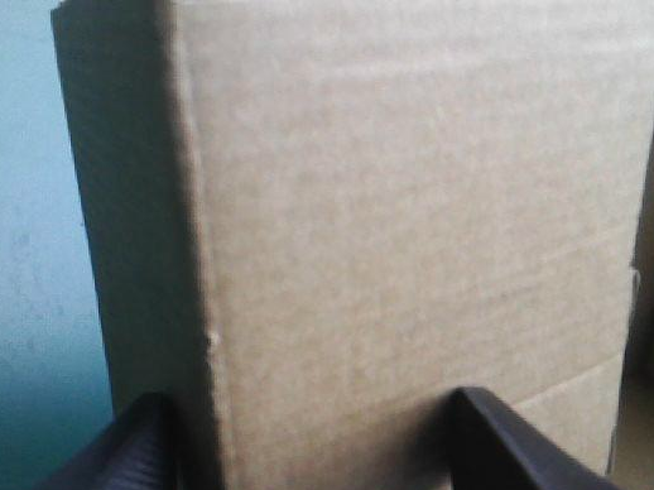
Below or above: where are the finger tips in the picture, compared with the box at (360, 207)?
below
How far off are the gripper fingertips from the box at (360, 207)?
4.8cm
